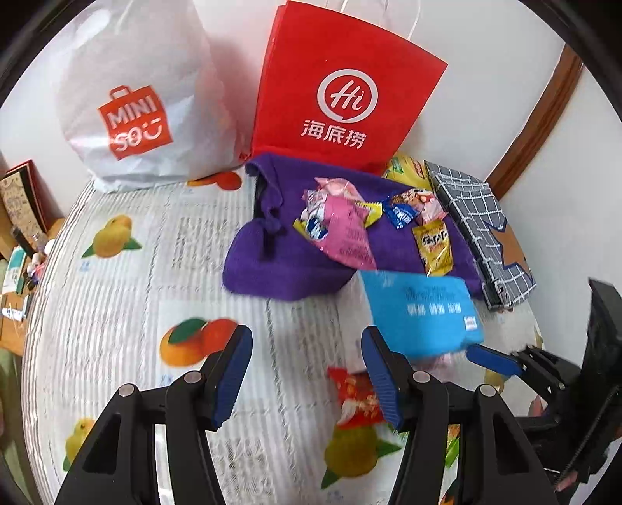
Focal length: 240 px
[request] Figure out whether the surface at (476, 353) or the surface at (134, 389) is nearer the camera.
[reply] the surface at (134, 389)
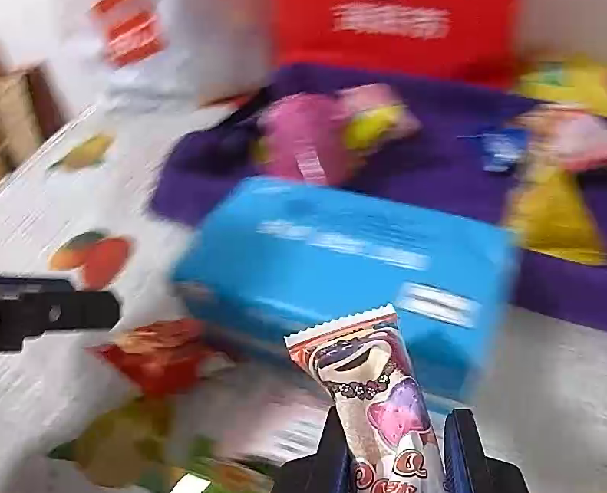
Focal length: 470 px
[request] Figure out whether the surface at (321, 56) or the surface at (519, 290) is nearer the camera.
[reply] the surface at (519, 290)
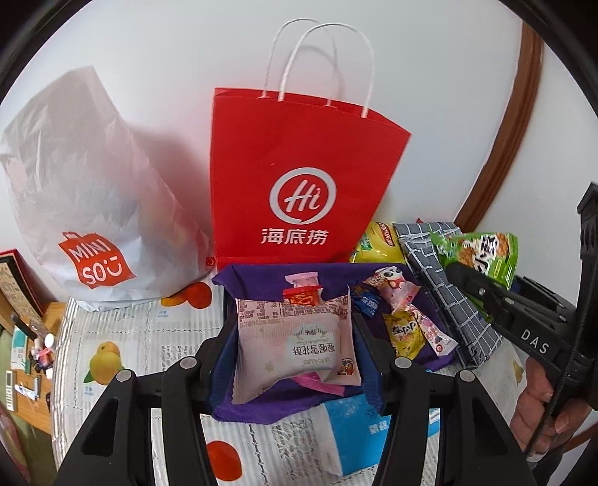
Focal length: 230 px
[request] Figure out whether the surface at (289, 193) or the surface at (249, 122) is nearer the camera.
[reply] the surface at (249, 122)
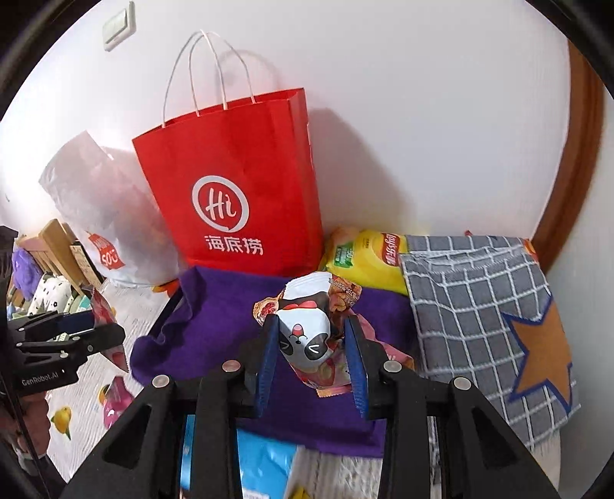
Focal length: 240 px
[request] Figure out whether the surface at (261, 103) or the surface at (177, 213) is nearer the camera.
[reply] the surface at (261, 103)
